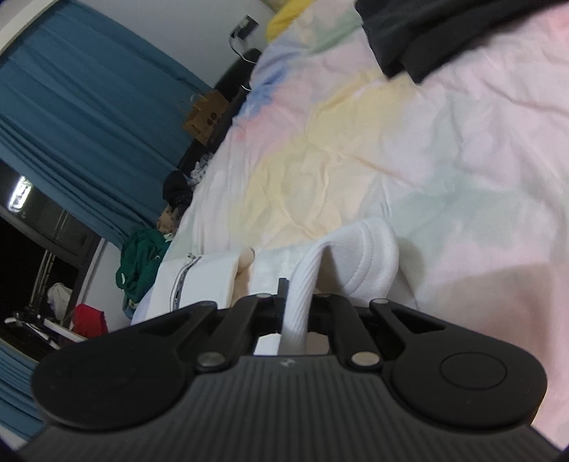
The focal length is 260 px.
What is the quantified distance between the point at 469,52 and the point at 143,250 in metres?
1.502

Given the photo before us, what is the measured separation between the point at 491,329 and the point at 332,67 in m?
0.502

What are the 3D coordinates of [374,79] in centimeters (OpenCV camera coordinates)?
(12.6, -21.2, 33.4)

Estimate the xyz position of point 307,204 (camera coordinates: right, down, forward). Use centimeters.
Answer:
(2.2, -2.3, 32.4)

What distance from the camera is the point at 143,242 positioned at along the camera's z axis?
4.312ft

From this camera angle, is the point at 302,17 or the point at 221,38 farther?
the point at 221,38

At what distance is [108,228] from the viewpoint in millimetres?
1382

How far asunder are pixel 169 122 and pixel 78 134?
683mm

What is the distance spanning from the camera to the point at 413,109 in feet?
0.835

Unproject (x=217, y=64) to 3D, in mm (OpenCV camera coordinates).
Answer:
(-518, -1152, 1621)

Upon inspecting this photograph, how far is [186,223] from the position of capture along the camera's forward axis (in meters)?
0.602

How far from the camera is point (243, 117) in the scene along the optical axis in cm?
72.2

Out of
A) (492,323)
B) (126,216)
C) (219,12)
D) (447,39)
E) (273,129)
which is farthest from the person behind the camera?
(126,216)

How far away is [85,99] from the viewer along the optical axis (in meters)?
1.252

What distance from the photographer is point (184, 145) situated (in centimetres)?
173.2

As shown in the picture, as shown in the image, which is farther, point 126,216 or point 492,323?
point 126,216

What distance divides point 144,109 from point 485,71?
1.939 meters

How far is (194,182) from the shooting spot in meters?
1.363

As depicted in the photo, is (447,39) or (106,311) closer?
(447,39)

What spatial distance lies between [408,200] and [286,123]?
0.336 m

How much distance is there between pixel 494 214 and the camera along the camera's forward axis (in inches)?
5.82

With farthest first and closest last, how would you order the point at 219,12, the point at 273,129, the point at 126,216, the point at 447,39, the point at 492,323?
the point at 126,216
the point at 219,12
the point at 273,129
the point at 447,39
the point at 492,323

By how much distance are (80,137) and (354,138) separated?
70.86 inches
